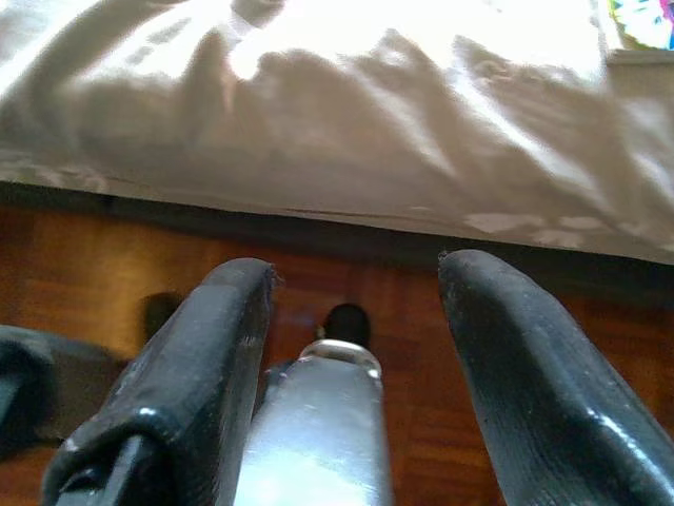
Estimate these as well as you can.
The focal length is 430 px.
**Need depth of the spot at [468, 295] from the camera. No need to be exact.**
Depth: 9 cm.

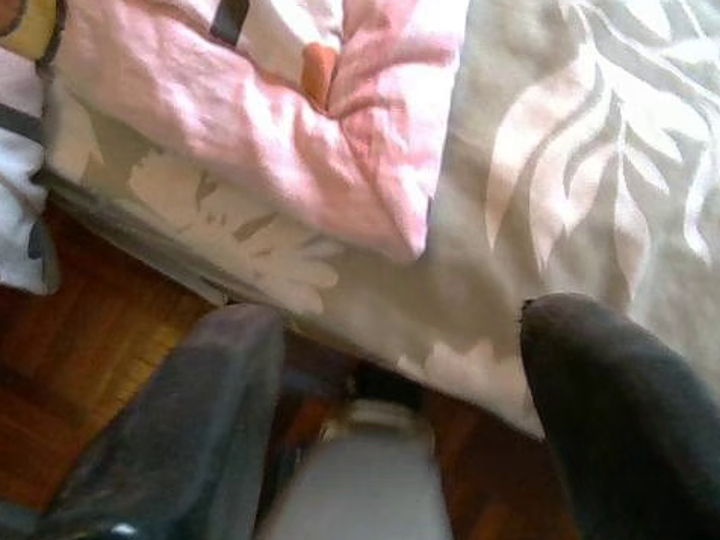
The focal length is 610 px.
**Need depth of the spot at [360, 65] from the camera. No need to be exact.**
Depth: 22 cm.

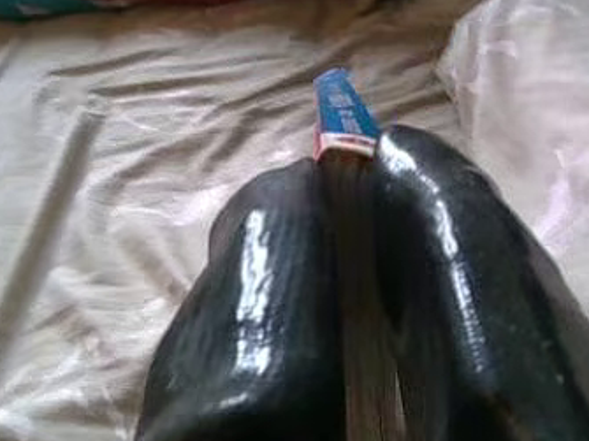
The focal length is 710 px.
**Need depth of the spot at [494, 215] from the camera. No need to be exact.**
Depth: 7 cm.

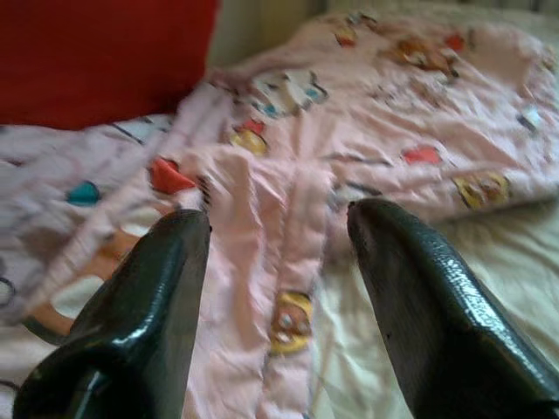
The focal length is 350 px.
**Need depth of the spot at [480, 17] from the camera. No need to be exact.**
Depth: 100 cm.

